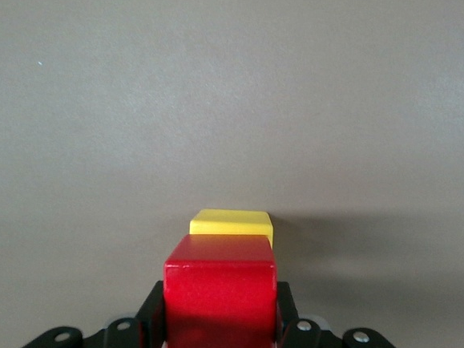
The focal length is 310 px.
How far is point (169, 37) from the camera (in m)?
0.22
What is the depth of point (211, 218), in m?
0.20
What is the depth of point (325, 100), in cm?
22.5
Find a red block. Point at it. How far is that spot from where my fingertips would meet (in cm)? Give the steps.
Where the fingertips would meet: pixel (221, 298), depth ≈ 16.4 cm
Red block: pixel (219, 277), depth ≈ 13.7 cm
Ahead = object depth - fingertip depth = 13.7 - 16.4 = -2.7 cm
Right of the fingertips ≈ 0.1 cm
Down from the fingertips ≈ -2.0 cm
Straight-line distance = √(ahead² + right² + down²) = √((-2.7)² + 0.1² + (-2.0)²) = 3.4 cm
